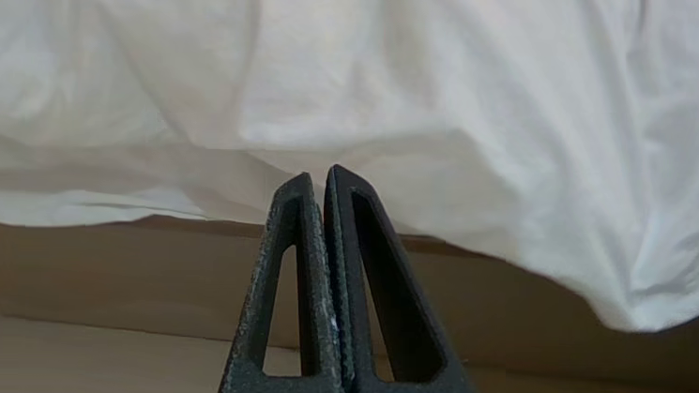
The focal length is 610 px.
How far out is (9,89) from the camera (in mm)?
533

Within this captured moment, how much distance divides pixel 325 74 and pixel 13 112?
298 mm

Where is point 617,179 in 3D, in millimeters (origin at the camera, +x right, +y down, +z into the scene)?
(198, -12, 484)

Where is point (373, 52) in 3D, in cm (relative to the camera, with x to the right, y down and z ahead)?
(1.9, -12.0, 51.9)

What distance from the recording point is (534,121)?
0.472 metres

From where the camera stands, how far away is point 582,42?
514mm

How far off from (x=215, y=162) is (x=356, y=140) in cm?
19.1

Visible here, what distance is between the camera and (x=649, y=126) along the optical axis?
1.703 feet

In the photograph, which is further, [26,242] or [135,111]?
[26,242]

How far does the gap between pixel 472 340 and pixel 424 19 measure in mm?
518

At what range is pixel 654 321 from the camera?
480 millimetres

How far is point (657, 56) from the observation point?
53.6 centimetres

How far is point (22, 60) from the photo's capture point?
1.738ft

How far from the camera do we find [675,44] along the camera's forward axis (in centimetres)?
53.7

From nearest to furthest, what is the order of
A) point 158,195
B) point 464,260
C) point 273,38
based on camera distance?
point 273,38
point 158,195
point 464,260

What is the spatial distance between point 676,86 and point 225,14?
0.370 metres

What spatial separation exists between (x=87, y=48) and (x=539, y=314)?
0.639m

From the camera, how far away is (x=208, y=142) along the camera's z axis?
0.550m

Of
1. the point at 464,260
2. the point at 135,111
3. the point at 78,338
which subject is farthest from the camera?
the point at 78,338

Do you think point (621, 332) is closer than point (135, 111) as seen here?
No

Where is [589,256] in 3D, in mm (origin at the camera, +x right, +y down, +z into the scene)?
(170, 43, 459)

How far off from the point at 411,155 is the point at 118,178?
336mm

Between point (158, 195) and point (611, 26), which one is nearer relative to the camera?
point (611, 26)
